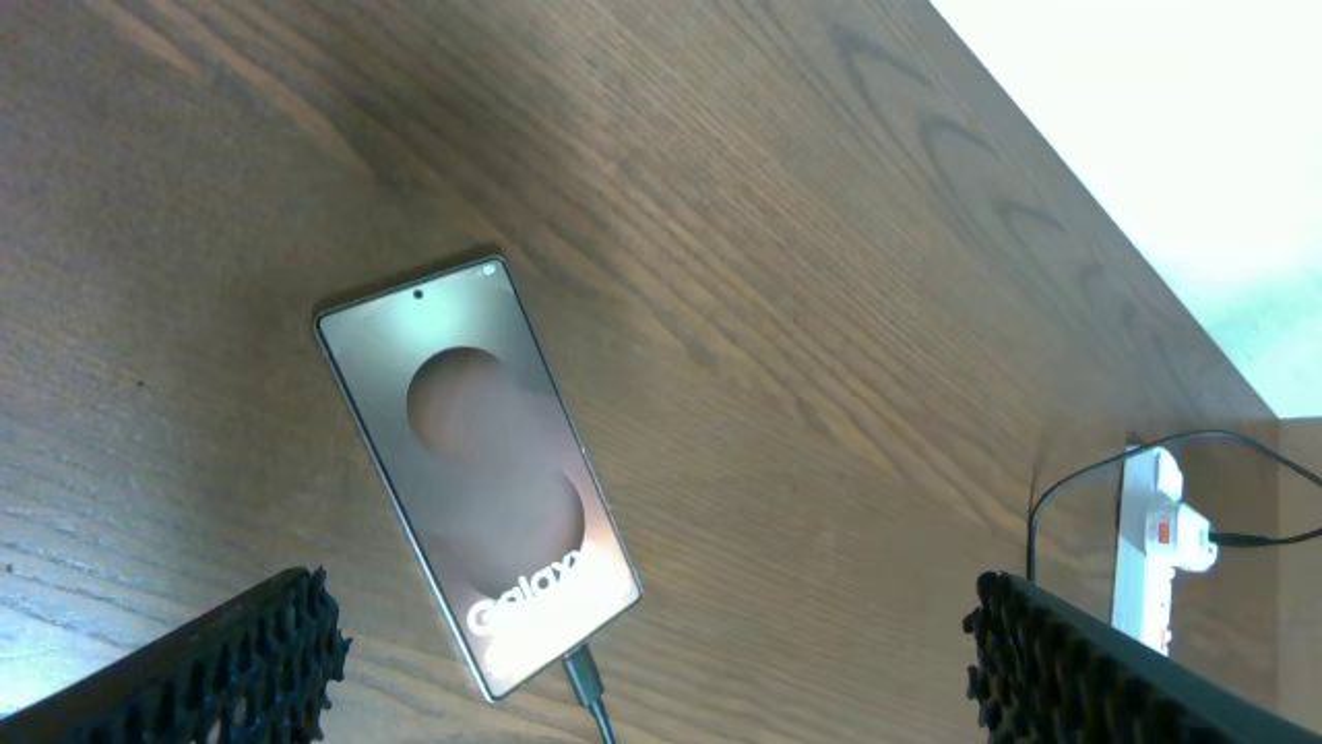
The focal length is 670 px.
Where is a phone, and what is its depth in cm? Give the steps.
Pixel: (434, 352)
Opposite edges: (406, 286), (562, 656)
Size in the image = √((562 − 406)² + (656 − 286)²) = 402 px
Physical size ≈ 16.2 cm
Depth = focal length × physical size / size in the image = 670 × 16.2 / 402 = 27.0 cm
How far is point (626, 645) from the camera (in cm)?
30.5
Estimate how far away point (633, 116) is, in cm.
33.4
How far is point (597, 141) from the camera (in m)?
0.321
